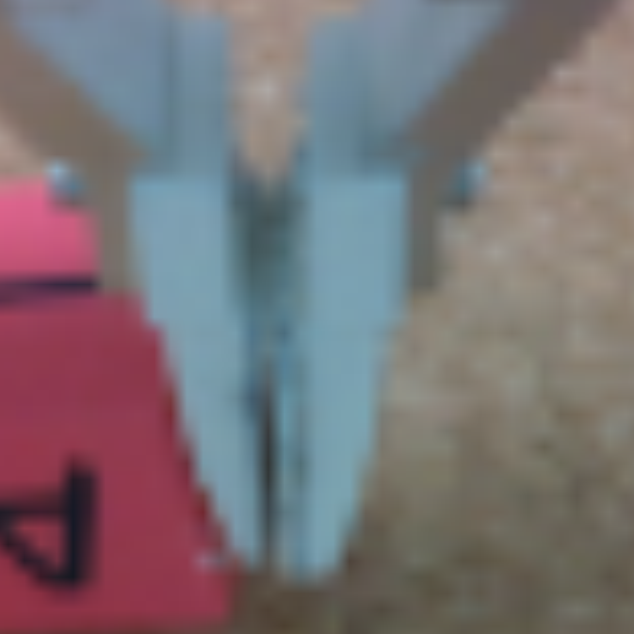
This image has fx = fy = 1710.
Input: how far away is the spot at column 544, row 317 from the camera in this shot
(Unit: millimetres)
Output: Looks like 223 millimetres.
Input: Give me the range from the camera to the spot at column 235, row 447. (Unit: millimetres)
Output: That's 230 millimetres.
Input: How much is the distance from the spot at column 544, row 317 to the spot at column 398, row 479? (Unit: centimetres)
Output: It comes to 3 centimetres.
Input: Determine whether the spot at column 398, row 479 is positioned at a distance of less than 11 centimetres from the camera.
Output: No.
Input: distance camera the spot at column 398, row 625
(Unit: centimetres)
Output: Roughly 19 centimetres.
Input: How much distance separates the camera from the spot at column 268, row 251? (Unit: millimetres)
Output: Somewhere near 226 millimetres.
